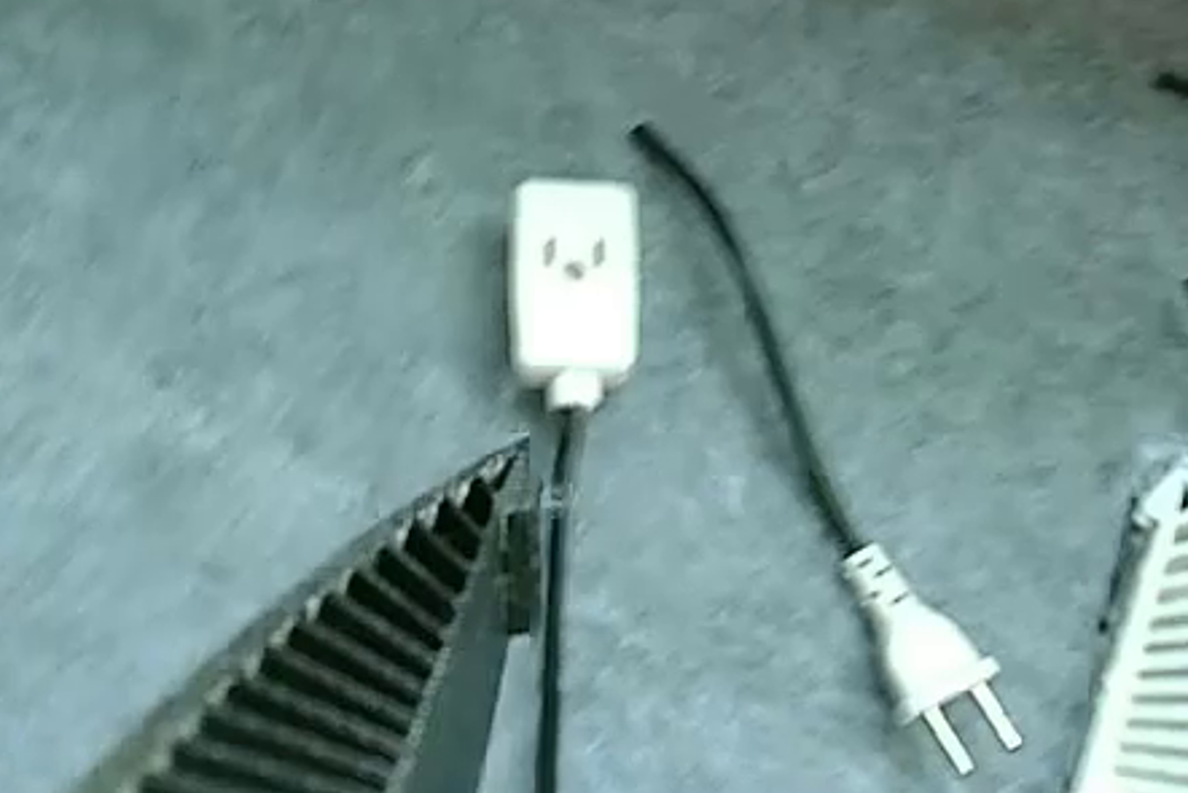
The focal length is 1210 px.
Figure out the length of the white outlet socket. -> approximately 0.053 meters
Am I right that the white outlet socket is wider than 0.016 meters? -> yes
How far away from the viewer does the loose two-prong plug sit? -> approximately 0.269 meters
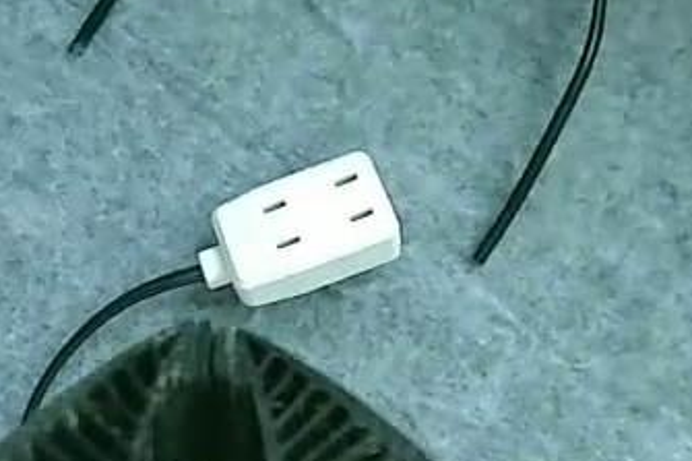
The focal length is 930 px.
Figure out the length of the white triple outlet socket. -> approximately 0.055 meters
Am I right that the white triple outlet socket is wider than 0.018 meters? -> yes
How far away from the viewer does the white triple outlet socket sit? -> approximately 0.254 meters
